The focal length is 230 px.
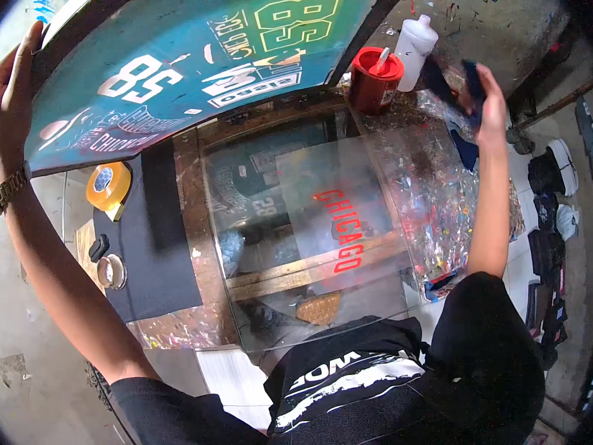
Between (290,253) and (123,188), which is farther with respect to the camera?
(123,188)

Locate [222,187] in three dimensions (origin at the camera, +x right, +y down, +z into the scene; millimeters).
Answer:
(-237, -114, 704)

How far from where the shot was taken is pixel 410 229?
0.45m

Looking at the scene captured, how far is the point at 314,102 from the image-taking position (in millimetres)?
531

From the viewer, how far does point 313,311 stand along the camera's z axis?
0.62m

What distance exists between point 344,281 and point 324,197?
178 millimetres

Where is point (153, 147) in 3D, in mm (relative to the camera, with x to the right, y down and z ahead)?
(-401, -212, 526)

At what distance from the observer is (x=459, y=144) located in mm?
458

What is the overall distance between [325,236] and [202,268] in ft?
0.91

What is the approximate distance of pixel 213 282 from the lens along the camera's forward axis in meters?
0.47

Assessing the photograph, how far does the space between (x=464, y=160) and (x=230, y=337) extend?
27.76 inches

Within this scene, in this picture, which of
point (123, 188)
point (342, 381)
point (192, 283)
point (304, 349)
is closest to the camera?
point (342, 381)

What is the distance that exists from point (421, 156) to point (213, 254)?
0.53 m

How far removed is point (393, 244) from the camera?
1.475ft

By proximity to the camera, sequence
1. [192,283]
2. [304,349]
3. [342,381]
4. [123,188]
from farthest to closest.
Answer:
[123,188], [192,283], [304,349], [342,381]

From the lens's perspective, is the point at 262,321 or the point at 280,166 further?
the point at 280,166

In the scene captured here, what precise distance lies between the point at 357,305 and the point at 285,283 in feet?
0.65

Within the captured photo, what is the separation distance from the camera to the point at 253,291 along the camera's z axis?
1.517 feet

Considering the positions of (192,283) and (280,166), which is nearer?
(192,283)

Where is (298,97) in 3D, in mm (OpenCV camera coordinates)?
(6, -308, 504)

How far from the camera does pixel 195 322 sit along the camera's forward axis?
0.46 metres

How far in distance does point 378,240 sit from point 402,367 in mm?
276

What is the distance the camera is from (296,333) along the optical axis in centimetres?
54.8
